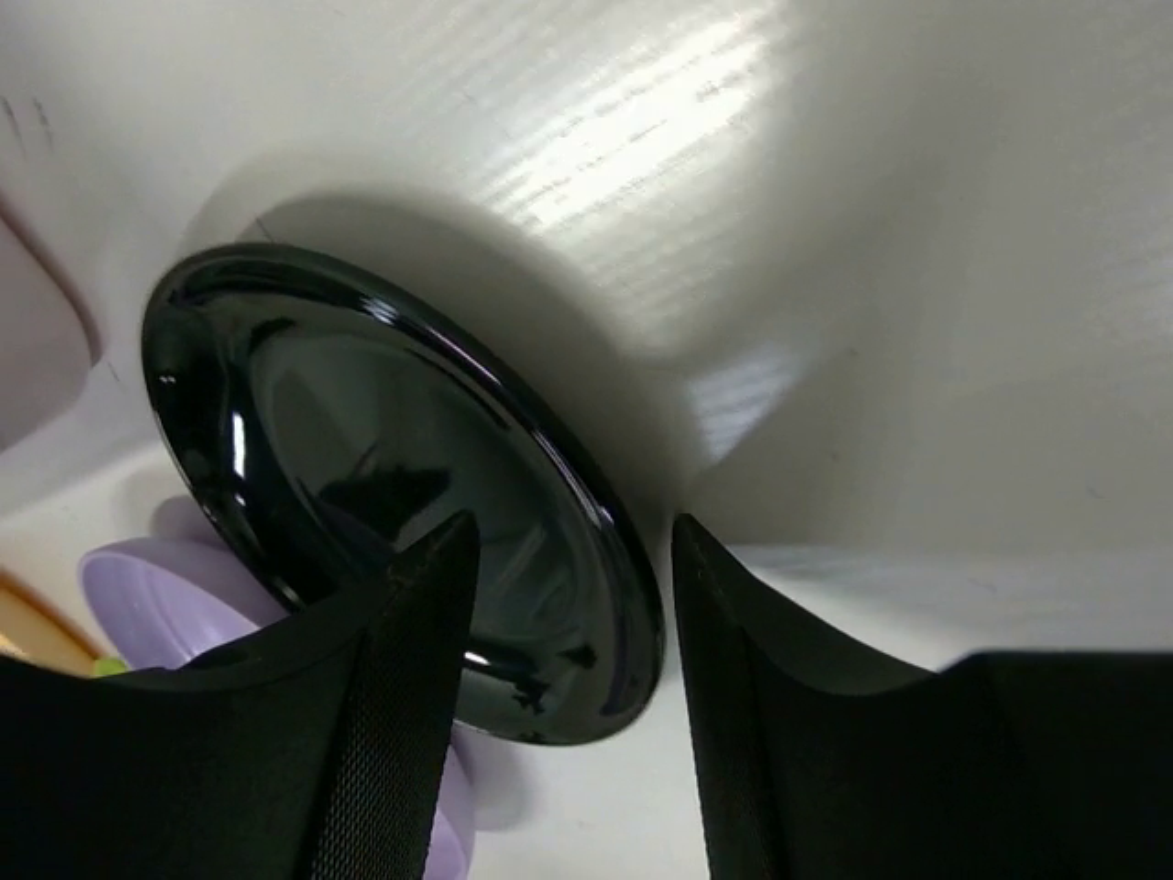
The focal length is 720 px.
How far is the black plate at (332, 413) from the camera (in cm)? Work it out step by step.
Actual size: about 14.0 cm
Opposite edges: (149, 304), (658, 672)
Size in the image = sqrt((658 - 149)^2 + (672 - 304)^2) = 628 px
Depth = focal length * actual size / size in the image = 720 * 14.0 / 628 = 16.1 cm
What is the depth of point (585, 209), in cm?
11.6
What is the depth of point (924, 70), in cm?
8.4
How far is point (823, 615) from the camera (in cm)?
14.4
